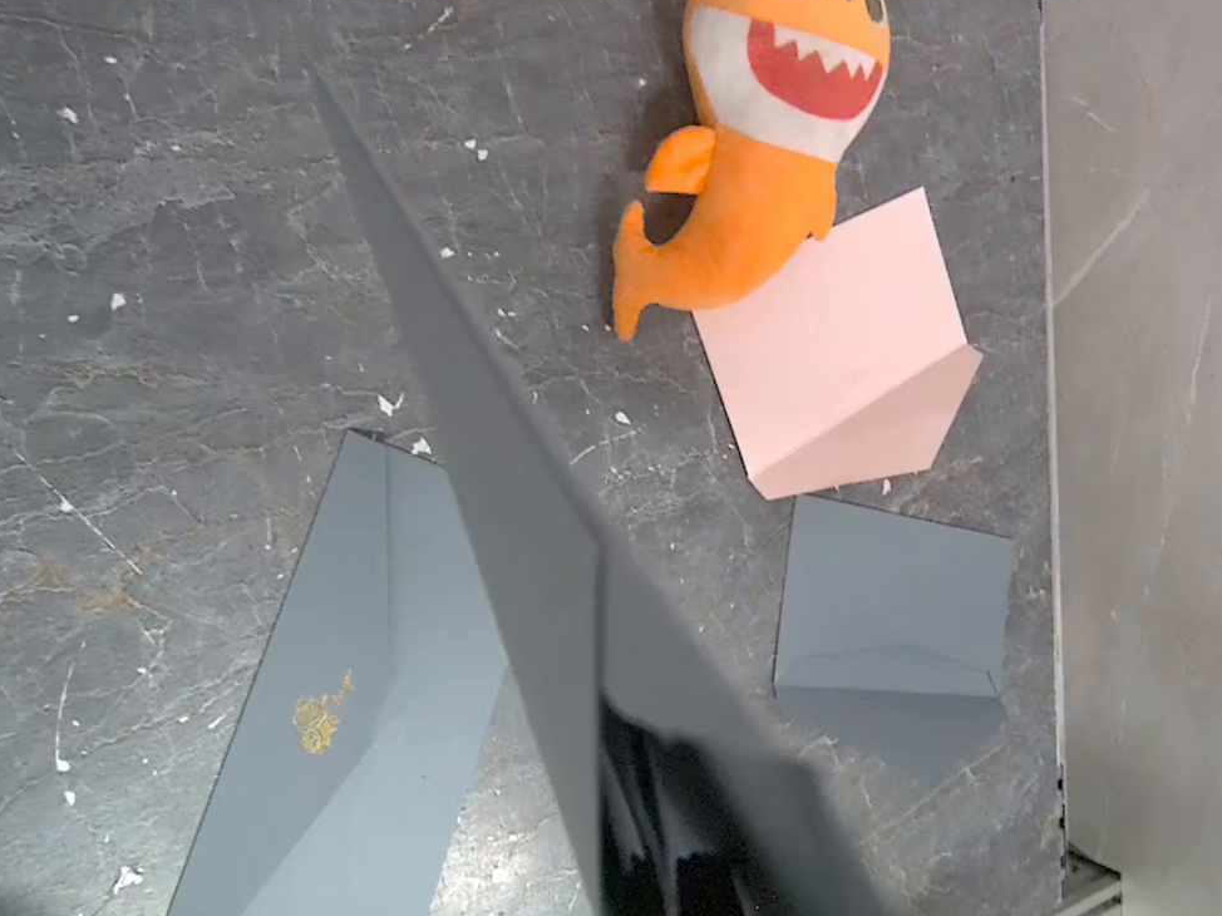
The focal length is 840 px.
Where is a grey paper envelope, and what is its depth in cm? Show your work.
Pixel: (340, 791)
Edges: (248, 699), (472, 777)
Span in pixels = √((472 − 248)² + (777 − 699)²) = 237 px
True span ≈ 10.9 cm
Depth = focal length × true span ÷ span in pixels = 840 × 10.9 ÷ 237 = 38.6 cm
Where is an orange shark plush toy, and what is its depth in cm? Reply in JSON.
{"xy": [783, 0], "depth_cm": 42.0}
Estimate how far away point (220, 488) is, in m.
0.358
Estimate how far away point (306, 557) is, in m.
0.374
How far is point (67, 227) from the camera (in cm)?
33.0
